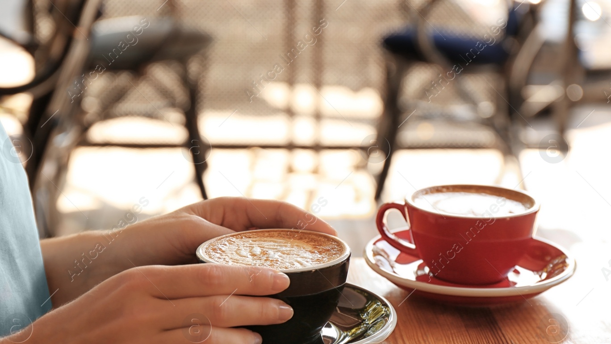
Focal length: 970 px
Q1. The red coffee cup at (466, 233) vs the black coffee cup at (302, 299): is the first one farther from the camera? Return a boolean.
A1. true

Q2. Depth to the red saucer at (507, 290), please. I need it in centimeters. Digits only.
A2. 68.6

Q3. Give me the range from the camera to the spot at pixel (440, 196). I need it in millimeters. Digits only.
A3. 781

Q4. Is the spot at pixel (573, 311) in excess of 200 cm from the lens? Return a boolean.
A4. false

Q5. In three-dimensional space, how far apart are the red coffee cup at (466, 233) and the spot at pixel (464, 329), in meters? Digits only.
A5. 0.070

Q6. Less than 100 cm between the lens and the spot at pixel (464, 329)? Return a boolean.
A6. true

